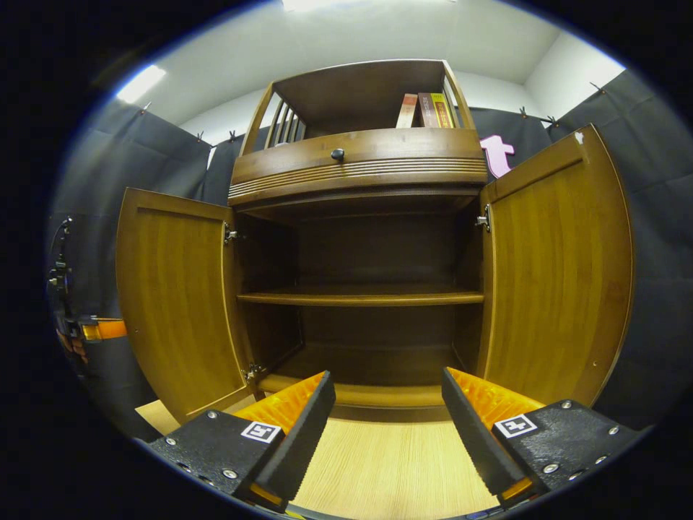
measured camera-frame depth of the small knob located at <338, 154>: 415 mm
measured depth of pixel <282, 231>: 739 mm
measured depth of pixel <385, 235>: 781 mm
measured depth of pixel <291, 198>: 463 mm
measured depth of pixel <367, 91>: 627 mm
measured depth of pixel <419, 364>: 622 mm
